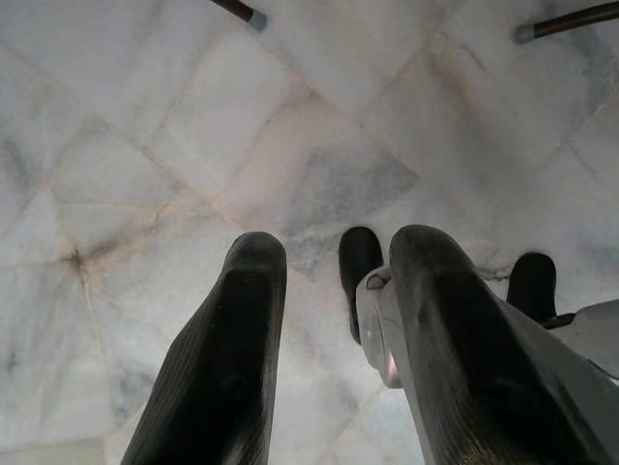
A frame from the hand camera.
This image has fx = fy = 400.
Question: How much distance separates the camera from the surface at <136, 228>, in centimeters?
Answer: 66.6 cm

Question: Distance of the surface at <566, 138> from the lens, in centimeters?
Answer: 65.3 cm

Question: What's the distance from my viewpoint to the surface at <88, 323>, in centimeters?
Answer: 67.7 cm

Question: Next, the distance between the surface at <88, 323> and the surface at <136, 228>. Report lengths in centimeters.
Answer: 18.7 cm

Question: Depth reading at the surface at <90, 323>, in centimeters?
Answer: 67.7 cm

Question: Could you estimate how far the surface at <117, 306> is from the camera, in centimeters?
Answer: 67.4 cm

